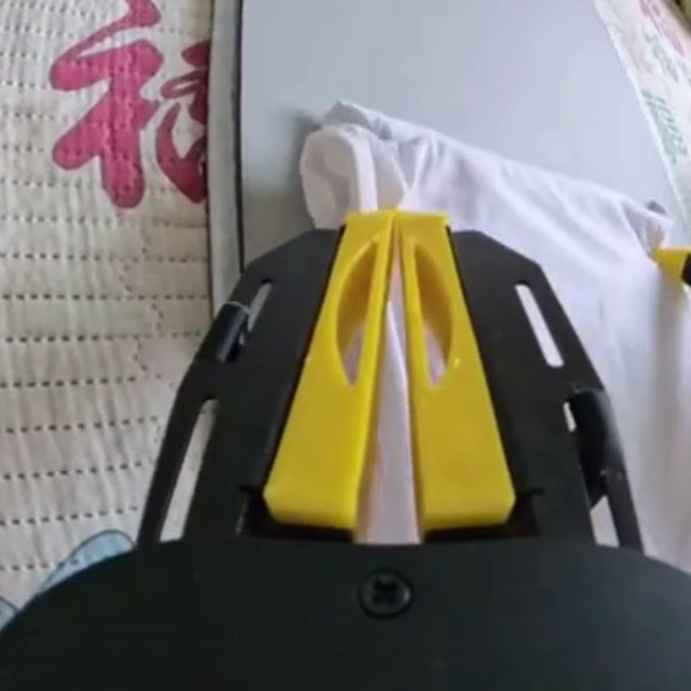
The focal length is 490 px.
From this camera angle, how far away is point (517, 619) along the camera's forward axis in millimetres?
52

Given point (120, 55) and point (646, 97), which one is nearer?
point (120, 55)

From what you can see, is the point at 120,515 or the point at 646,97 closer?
the point at 120,515

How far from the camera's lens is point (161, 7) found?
0.230 meters

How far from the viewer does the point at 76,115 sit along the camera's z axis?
7.94 inches

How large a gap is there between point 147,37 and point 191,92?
0.142 feet

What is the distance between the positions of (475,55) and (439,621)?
1.338 ft

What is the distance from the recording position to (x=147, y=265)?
21.0cm

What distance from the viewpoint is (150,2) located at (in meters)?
0.226

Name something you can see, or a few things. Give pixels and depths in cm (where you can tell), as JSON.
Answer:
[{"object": "white short sleeve", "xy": [587, 295]}, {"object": "quilted bedspread", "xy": [23, 120], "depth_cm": 18.8}]

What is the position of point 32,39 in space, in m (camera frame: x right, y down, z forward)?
(-0.165, -0.140, 0.191)

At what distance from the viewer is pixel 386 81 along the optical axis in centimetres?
28.5

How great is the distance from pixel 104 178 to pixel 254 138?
0.250 ft

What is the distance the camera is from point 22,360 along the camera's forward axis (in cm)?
17.7

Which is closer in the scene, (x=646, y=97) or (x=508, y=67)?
(x=508, y=67)

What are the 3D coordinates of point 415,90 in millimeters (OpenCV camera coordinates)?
(45, -168, 297)

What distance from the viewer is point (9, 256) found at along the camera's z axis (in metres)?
0.179

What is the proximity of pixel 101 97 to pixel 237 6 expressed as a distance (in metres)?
0.103
